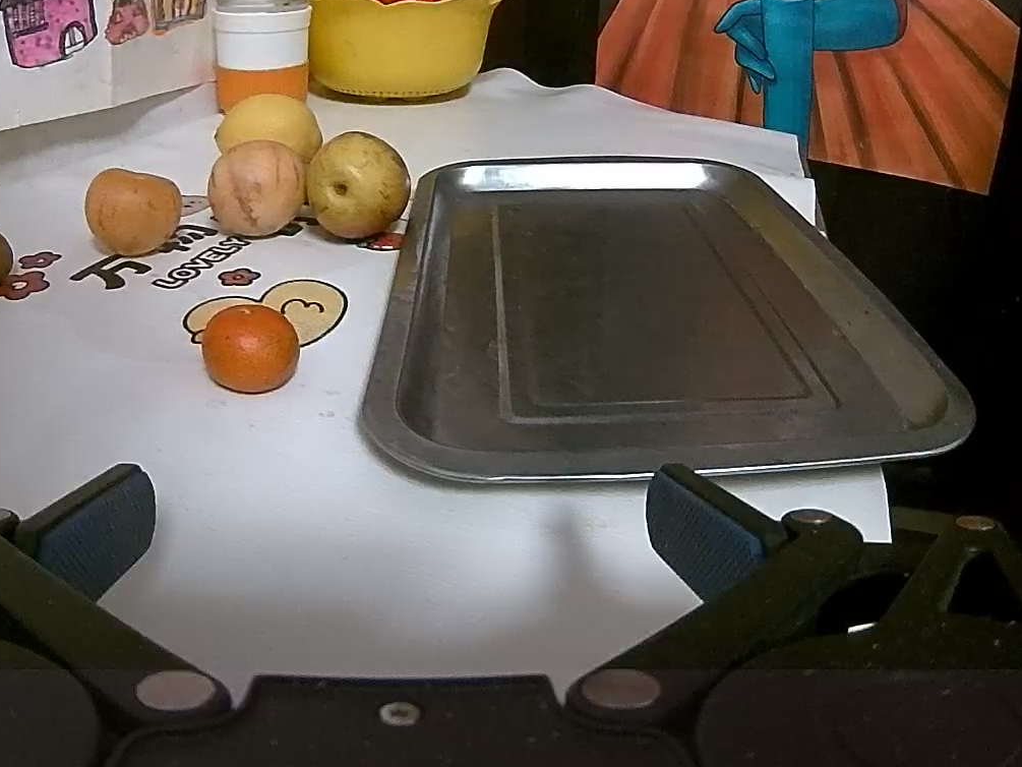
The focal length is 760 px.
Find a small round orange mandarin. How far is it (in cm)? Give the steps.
Pixel: (248, 347)
Edge pixels: (199, 347), (300, 347)
Apparent size = 300 - 199 = 101 px
Real size ≈ 3.5 cm
Depth = focal length × real size / apparent size = 760 × 3.5 / 101 = 26.3 cm
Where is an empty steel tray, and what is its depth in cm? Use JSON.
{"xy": [892, 420], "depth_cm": 21.9}
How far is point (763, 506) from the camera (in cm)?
19.7
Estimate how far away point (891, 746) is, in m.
0.04
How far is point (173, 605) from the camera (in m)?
0.17
